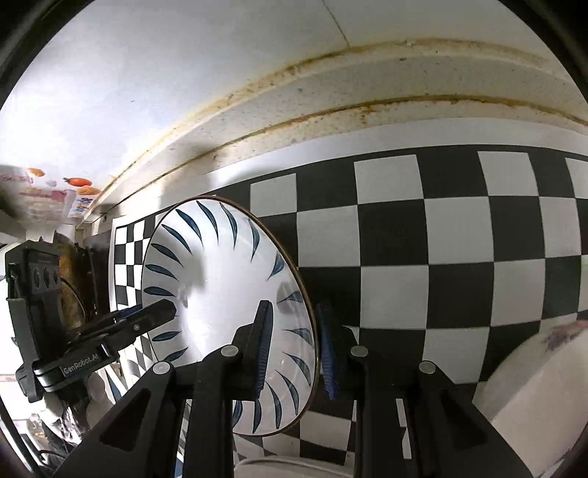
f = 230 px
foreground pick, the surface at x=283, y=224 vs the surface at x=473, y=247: the surface at x=473, y=247
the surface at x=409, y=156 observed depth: 0.122 metres
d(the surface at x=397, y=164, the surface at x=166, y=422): 0.168 metres
